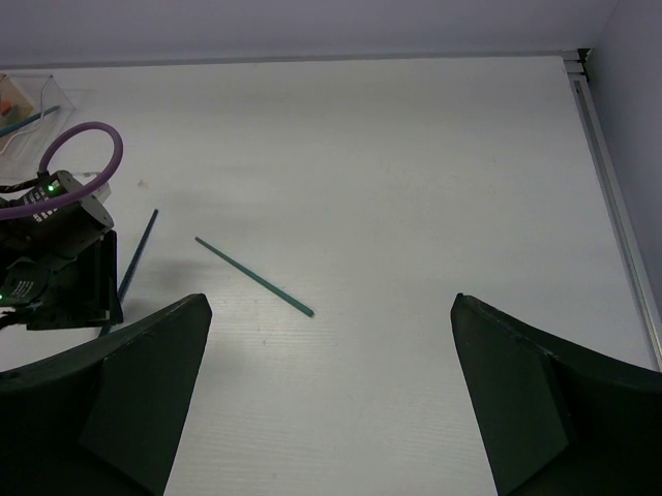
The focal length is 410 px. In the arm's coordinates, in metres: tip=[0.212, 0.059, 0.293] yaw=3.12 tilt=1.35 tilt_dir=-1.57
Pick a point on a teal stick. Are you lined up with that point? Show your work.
Teal stick: at (238, 266)
Where the gripper would land, going straight down: (355, 407)
Offset right in the picture: about -0.138 m
Offset up in the picture: about 0.162 m
Picture right, in the arm's axes = (cos(yaw), sin(yaw)) = (cos(3.12), sin(3.12)) = (-1.000, 0.022)
Picture up, in the arm's axes = (-sin(yaw), cos(yaw)) = (-0.022, -1.000)
Move = offset right * picture right + offset up * picture up = -0.138 * (-1.000, 0.022) + 0.162 * (-0.022, -1.000) = (0.134, -0.165) m
Goal = tip + move = (0.212, 0.059) + (0.134, -0.165) = (0.346, -0.106) m
Length of the move = sqrt(0.134^2 + (-0.165)^2) = 0.213 m
Lined up (within 0.02 m)? 0.213 >= 0.02, so no
